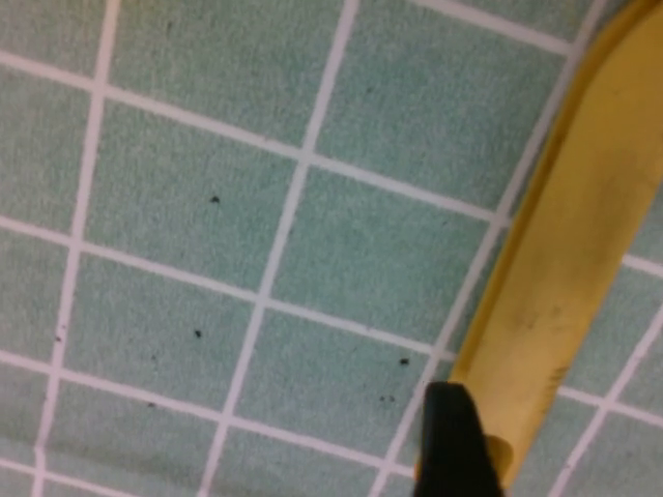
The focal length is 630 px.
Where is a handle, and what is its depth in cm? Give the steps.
Location: (565, 269)
Opposite edges: (519, 214), (621, 261)
Size in pixels = √((621 - 519)² + (261 - 214)²) = 112 px
Real size ≈ 2.5 cm
Distance = focal length · real size / size in pixels = 630 · 2.5 / 112 = 14.1 cm
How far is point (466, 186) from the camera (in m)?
0.15
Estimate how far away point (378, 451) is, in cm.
18.1
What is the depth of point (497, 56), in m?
0.14
